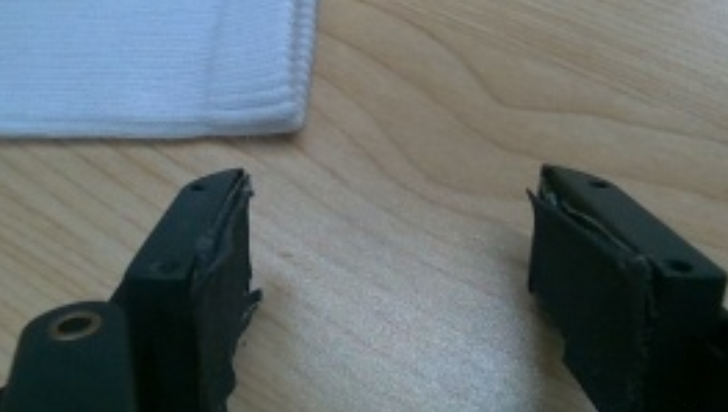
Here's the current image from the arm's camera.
Point (330, 206) vs point (635, 366): how much deeper into the scene is the first (cm)? Answer: approximately 5.3 cm
Which one is more distant from the lens: the point near (114, 29) or point (424, 396)? Answer: the point near (114, 29)
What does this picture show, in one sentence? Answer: An open black gripper is seen above a light wooden surface, with a pale piece of ribbed fabric lying at the upper left.
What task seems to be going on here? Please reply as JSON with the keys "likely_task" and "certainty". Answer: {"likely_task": "possibly handling or picking up the pale fabric on the wooden surface", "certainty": "low, since the gripper is open and not touching the fabric"}
Give an estimate of the distance between point (649, 374) and the point near (114, 29). I need it in cm. Answer: approximately 13.7 cm
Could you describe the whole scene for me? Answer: Two dark gripper fingers reach in from the bottom of the view, held apart over a light wood-grain surface. In the upper left lies a pale, whitish-blue piece of ribbed fabric, only partly in view. Nothing is held between the fingers.
